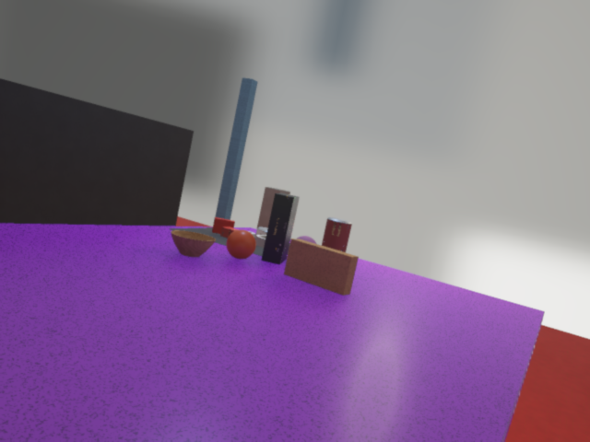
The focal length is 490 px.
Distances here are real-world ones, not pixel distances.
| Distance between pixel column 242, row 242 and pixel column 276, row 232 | 9.4 cm |
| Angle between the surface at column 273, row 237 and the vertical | 0 degrees |
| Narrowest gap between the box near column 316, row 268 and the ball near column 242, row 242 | 9.4 cm |
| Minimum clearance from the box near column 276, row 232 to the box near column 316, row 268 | 7.7 cm |
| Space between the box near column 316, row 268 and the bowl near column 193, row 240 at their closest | 15.5 cm |
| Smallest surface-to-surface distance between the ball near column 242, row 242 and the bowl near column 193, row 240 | 3.8 cm |
